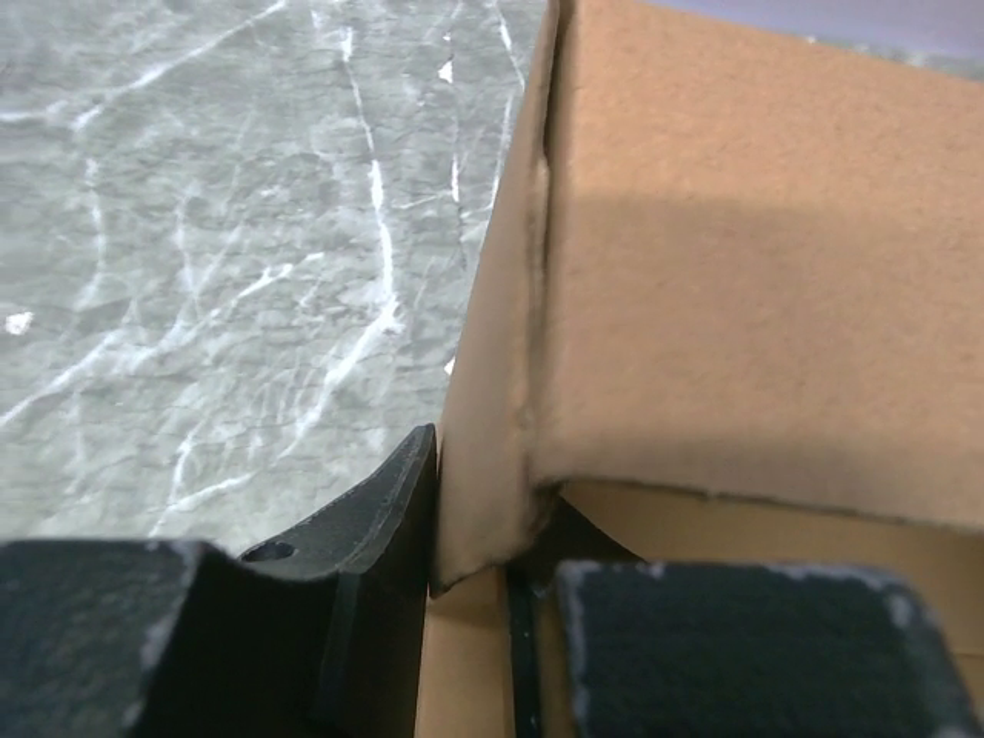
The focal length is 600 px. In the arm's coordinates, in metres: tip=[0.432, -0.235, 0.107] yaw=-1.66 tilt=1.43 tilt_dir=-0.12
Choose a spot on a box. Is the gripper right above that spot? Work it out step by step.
Box: at (723, 346)
Going straight down, the gripper lands at: (466, 444)
Error right in the picture ≈ 0.017 m
Error up in the picture ≈ -0.024 m (measured in the arm's xy plane; from this camera angle, the point appears above the landing spot)
Picture right, in the arm's axes = (cos(yaw), sin(yaw)) = (cos(-1.66), sin(-1.66)) = (-0.089, -0.996)
Picture up, in the arm's axes = (-sin(yaw), cos(yaw)) = (0.996, -0.089)
Move = error right * picture right + error up * picture up = 0.017 * (-0.089, -0.996) + (-0.024) * (0.996, -0.089) = (-0.025, -0.015) m
New position = tip + move = (0.432, -0.235) + (-0.025, -0.015) = (0.407, -0.250) m
Length of the move = sqrt((-0.025)^2 + (-0.015)^2) = 0.029 m
Lined up (within 0.02 m)? 0.029 >= 0.02, so no
